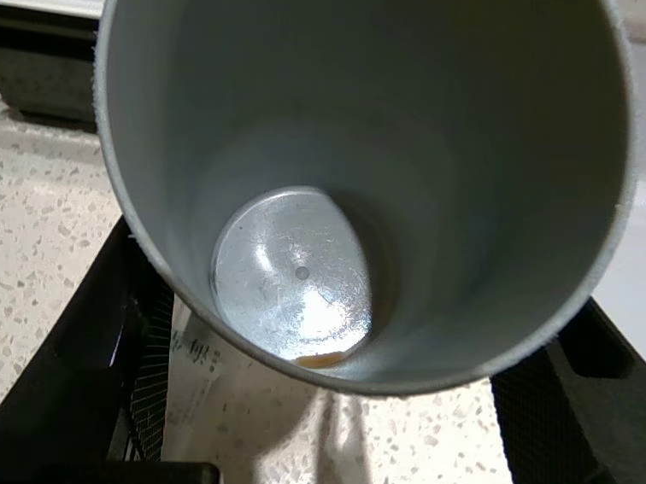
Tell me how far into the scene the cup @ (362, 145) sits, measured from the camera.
Roughly 5.5 inches

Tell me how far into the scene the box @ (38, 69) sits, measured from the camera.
Roughly 9.0 inches

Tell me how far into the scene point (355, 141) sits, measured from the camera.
Roughly 5.5 inches

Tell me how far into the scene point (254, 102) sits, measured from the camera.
Roughly 4.9 inches

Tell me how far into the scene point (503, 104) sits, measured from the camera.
Roughly 3.8 inches

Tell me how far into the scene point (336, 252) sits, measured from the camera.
Roughly 6.3 inches

